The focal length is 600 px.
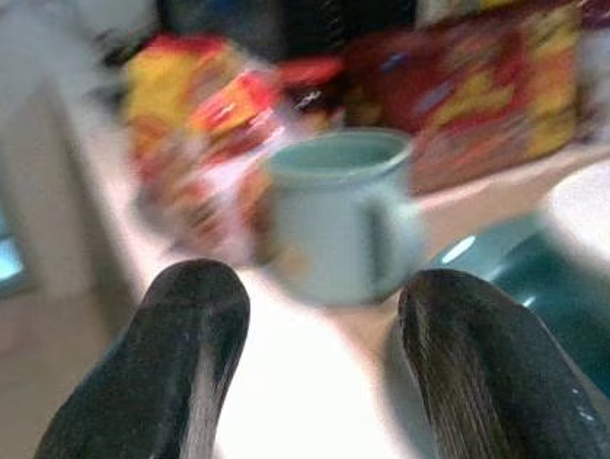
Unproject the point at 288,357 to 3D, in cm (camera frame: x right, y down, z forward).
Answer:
(-0.8, 6.2, 29.0)

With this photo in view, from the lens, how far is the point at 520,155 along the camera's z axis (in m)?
0.490

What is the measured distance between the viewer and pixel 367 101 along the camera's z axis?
0.460 m

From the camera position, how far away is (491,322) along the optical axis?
0.252 ft

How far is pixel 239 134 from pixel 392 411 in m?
0.195

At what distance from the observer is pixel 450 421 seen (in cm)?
8.3

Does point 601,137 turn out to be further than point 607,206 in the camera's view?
Yes

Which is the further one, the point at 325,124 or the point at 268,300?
the point at 325,124

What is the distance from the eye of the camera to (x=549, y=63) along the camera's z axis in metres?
0.479

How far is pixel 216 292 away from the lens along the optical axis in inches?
3.45

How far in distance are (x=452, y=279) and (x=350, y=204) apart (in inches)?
8.25

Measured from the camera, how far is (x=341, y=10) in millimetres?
617

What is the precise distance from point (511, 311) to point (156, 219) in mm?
395

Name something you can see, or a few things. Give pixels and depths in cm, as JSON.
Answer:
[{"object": "pale green mug", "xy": [339, 229], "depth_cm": 30.9}]

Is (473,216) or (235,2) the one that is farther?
(235,2)

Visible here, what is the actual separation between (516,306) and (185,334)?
0.044 m

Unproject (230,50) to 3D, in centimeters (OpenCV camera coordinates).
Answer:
(-4.9, -11.7, 38.7)

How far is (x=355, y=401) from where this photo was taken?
25.5 cm
